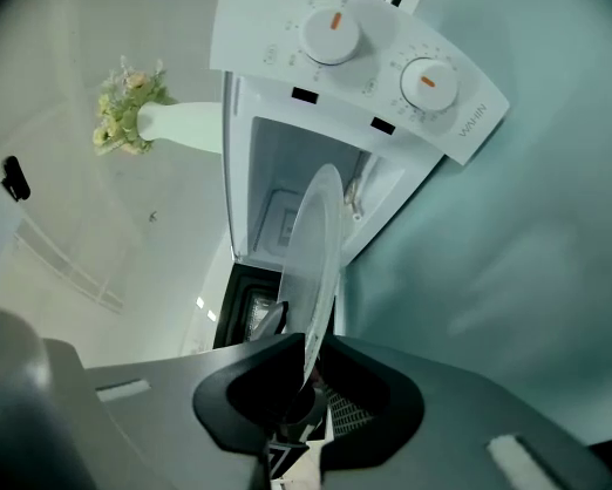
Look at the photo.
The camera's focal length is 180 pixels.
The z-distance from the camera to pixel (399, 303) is 8.0 inches.
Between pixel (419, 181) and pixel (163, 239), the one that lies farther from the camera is pixel (163, 239).
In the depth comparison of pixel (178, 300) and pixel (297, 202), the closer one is pixel (297, 202).
